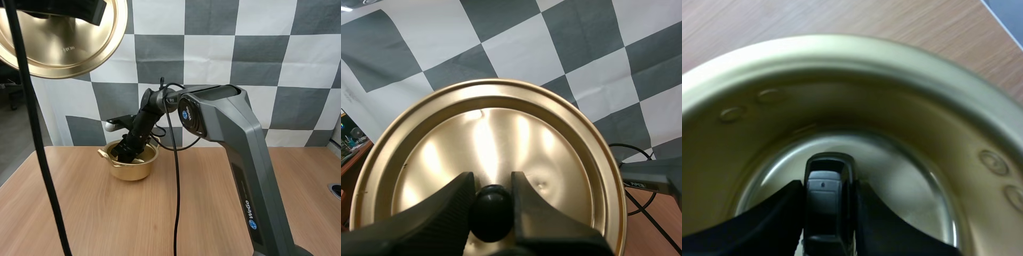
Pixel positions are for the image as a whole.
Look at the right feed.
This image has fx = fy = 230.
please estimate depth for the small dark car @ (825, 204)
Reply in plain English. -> About 10.4 centimeters from the camera.
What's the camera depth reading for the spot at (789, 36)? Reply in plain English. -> It's about 17.1 centimeters away.
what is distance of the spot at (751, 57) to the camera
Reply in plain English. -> About 8.7 centimeters from the camera.
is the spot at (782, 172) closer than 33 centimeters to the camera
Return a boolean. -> True
